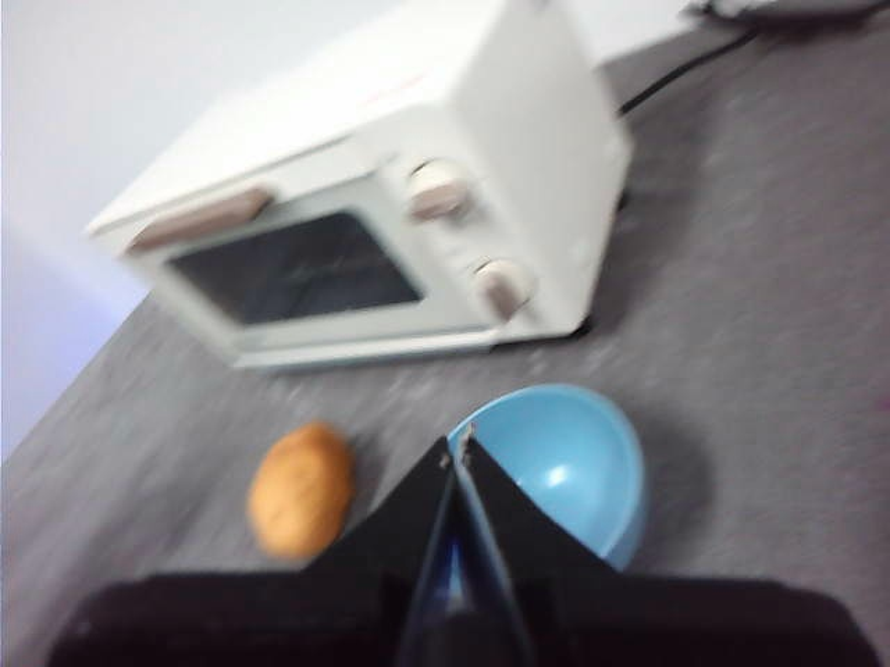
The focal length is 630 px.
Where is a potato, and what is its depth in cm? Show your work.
Position in the image: (301, 489)
Endpoints: (280, 557), (323, 423)
Span in pixels = √((323 - 280)² + (557 - 423)²) = 141 px
Physical span ≈ 9.2 cm
Distance from the camera = focal length · physical span / span in pixels = 630 · 9.2 / 141 = 41.1 cm
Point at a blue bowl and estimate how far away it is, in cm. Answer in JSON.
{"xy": [561, 438], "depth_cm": 35.4}
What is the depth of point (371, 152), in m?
0.341
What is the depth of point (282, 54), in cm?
84.0
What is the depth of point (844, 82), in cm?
49.1
